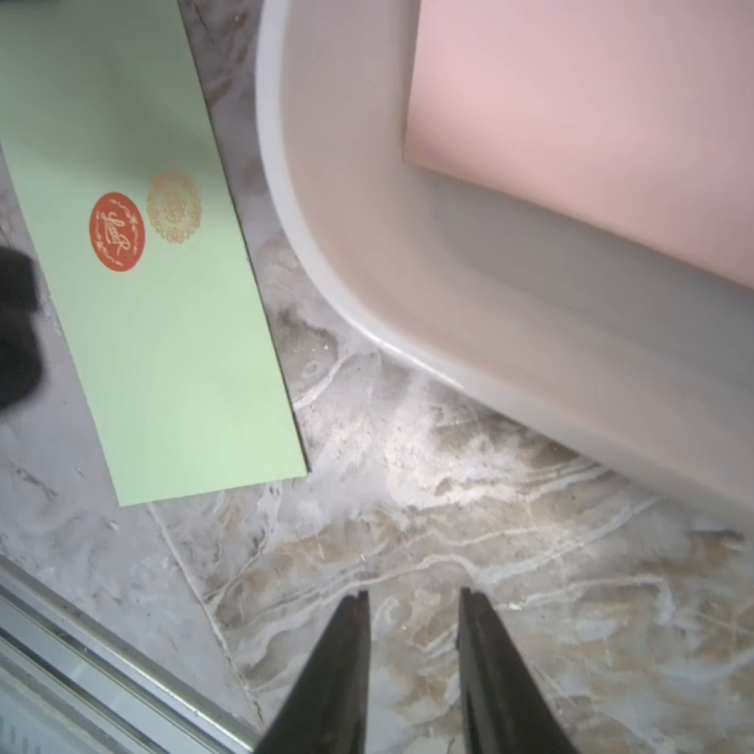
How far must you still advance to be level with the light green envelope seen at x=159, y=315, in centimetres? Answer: Roughly 11.0 centimetres
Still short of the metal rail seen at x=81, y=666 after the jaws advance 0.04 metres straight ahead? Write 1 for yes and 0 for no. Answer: 1
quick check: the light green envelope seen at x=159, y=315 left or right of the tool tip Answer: Left
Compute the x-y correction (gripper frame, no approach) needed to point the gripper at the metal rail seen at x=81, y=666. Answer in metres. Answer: Left 0.191 metres, then down 0.159 metres
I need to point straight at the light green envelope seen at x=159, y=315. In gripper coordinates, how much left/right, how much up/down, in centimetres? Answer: Left 11.1 centimetres, then up 2.8 centimetres
